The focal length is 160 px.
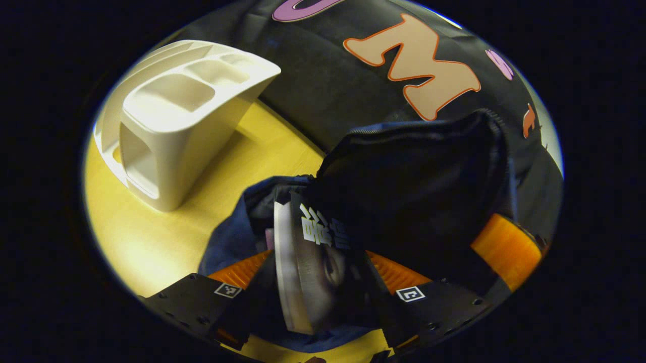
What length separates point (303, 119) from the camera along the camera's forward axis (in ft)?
1.339

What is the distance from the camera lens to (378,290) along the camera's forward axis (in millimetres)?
71

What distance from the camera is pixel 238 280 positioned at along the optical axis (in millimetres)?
72

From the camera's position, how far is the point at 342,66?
274 millimetres

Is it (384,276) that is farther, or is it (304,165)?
(304,165)

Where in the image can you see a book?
(313,267)

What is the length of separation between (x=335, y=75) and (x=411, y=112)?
22.0cm

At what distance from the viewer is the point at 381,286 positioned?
0.075m

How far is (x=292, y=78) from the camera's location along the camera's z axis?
0.329 m

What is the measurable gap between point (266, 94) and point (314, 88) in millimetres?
153

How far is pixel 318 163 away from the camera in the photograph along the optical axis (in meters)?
0.454

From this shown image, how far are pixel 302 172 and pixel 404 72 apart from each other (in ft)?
1.290

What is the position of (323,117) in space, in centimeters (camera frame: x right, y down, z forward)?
(0.2, -19.2, 38.4)

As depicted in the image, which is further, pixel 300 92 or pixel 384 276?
pixel 300 92

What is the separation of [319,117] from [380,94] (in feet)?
0.559

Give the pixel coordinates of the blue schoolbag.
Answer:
[226,241]

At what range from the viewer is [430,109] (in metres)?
0.318

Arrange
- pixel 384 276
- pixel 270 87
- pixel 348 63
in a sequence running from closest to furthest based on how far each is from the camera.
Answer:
1. pixel 384 276
2. pixel 348 63
3. pixel 270 87

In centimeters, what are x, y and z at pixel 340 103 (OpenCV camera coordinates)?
(4.3, -21.9, 34.2)
